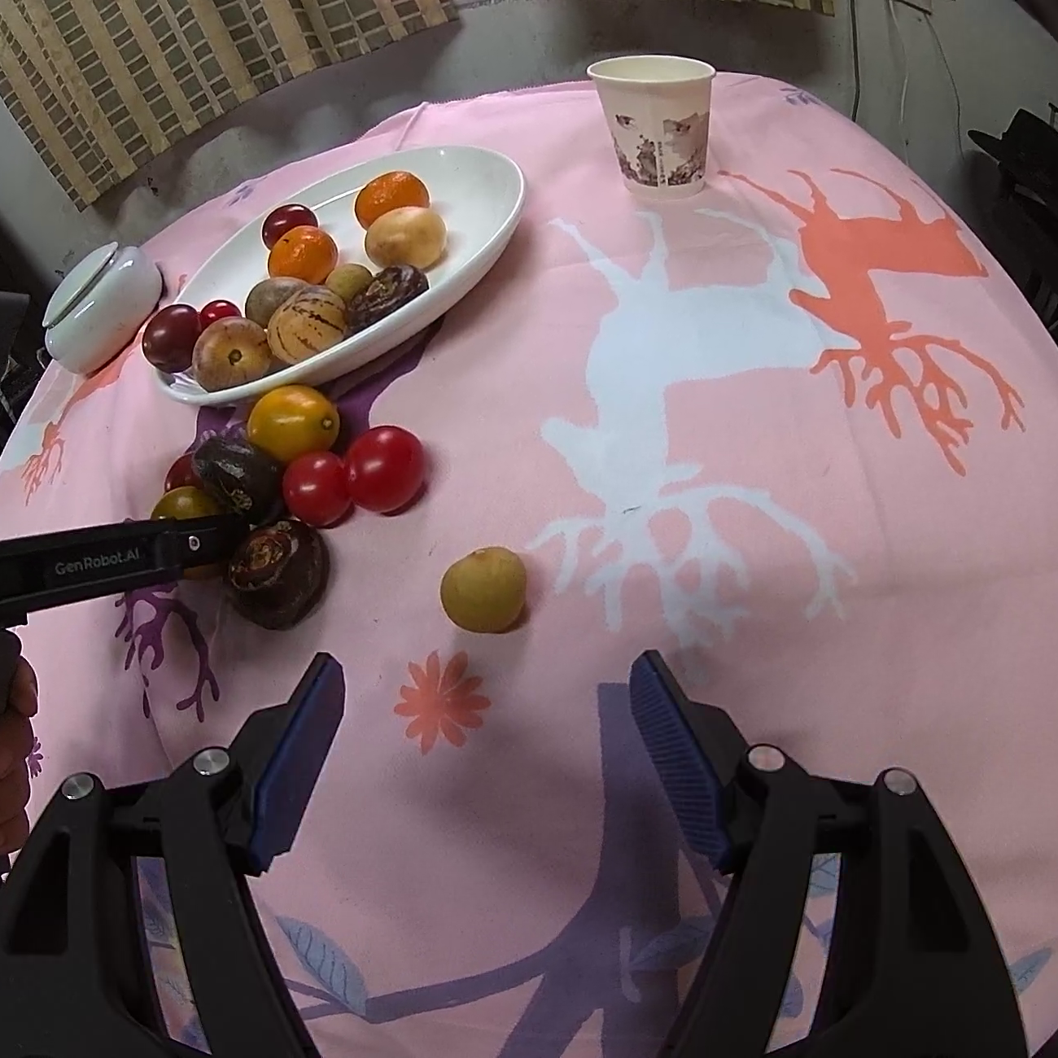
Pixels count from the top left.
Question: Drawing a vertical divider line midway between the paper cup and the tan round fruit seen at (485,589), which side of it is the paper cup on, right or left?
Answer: right

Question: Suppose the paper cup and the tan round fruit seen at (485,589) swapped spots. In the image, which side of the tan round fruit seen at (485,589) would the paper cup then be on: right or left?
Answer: left

